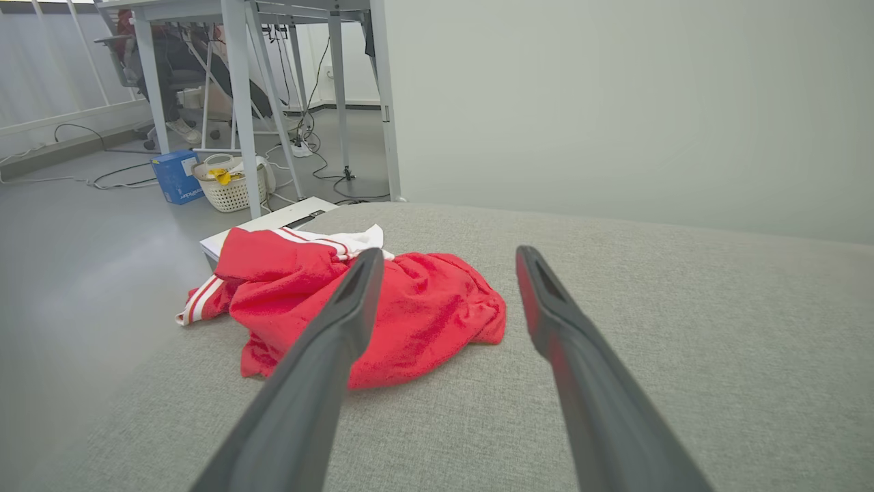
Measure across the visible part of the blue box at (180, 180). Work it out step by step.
True size ≈ 19.0 cm
Endpoints: (172, 152), (186, 201)
Size in pixels = sqrt((186 - 172)^2 + (201 - 152)^2) = 51 px
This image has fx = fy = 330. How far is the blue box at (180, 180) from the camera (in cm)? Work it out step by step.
Distance from the camera = focal length * true size / size in pixels = 330 * 19.0 / 51 = 122.9 cm
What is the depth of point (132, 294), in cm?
85.7
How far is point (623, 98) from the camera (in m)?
0.535
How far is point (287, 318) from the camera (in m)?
0.213
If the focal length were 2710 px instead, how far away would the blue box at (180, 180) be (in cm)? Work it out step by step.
Distance from the camera = focal length * true size / size in pixels = 2710 * 19.0 / 51 = 1009.6 cm
